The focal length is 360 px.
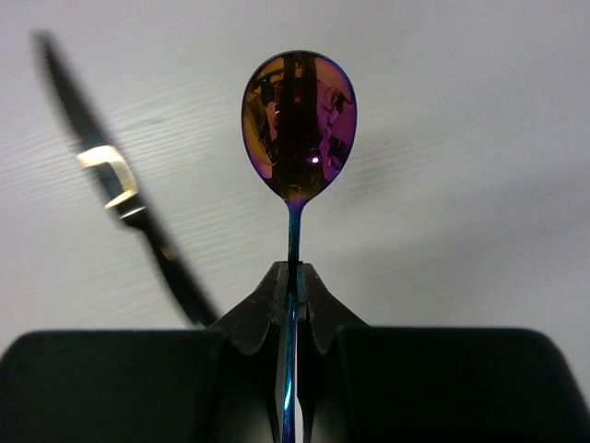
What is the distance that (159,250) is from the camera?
22.5 centimetres

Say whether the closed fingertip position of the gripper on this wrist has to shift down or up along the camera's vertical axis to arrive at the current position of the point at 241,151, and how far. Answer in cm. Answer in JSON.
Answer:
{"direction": "up", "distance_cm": 6.2}

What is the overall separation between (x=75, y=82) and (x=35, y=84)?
0.024m

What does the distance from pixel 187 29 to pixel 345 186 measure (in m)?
0.131

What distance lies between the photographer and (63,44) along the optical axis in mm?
213

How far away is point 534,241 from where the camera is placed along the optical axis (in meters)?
0.223

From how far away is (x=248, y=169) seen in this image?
220 millimetres

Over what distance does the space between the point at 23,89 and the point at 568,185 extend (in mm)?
336

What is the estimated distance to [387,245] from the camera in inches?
8.81

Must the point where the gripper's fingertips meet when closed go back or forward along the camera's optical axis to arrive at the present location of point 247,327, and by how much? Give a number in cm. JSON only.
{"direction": "back", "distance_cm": 6.8}

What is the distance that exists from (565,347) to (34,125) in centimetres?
36.0

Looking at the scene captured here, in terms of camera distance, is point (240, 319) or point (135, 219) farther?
point (135, 219)

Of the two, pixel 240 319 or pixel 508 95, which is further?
pixel 508 95

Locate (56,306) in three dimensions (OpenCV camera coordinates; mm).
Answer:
(-150, 55, 229)

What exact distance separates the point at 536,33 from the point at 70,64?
0.907 ft

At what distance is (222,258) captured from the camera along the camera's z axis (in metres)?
0.225

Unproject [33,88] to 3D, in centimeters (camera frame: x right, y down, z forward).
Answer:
(-15.5, -7.9, 21.6)

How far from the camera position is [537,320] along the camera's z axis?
0.228 metres

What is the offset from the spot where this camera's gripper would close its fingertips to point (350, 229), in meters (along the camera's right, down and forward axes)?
(0.036, -0.015, 0.074)

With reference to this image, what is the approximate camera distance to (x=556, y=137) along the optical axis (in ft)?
0.713

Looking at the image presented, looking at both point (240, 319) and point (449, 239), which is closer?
point (240, 319)

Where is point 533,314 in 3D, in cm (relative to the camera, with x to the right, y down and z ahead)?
(15.3, 6.0, 22.8)

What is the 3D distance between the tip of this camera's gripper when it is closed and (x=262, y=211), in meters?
0.080

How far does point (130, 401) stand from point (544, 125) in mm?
260

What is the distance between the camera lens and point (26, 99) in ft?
0.710
